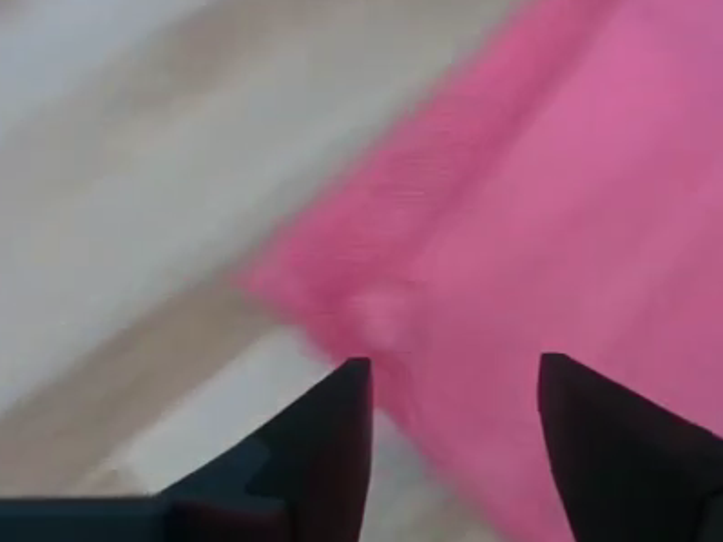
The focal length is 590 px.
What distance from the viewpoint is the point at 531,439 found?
167 millimetres

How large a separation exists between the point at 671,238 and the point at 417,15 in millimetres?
121

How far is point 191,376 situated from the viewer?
0.191 metres

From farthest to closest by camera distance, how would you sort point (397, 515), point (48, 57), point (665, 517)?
point (48, 57), point (397, 515), point (665, 517)

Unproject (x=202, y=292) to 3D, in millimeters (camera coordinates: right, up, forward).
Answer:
(-53, -7, 199)

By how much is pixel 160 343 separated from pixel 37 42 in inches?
5.61

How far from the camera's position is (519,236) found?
0.186 metres

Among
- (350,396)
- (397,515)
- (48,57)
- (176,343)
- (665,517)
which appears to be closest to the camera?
(665,517)

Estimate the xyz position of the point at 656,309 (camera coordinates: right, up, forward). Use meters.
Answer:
(0.089, -0.012, 0.172)

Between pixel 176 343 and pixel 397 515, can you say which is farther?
pixel 176 343

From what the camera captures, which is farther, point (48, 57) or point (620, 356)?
point (48, 57)

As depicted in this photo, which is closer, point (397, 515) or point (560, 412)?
point (560, 412)

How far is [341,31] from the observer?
0.222 metres

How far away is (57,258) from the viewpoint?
0.213m

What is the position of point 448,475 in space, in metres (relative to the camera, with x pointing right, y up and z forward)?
(0.025, -0.059, 0.168)

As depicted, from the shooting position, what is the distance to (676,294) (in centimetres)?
17.2

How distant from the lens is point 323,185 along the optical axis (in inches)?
8.02

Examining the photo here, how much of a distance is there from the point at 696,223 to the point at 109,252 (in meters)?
0.195

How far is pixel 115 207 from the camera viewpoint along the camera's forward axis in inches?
8.48

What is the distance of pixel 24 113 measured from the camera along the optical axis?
236 mm

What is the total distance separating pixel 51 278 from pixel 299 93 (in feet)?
0.358

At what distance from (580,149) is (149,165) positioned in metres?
0.152
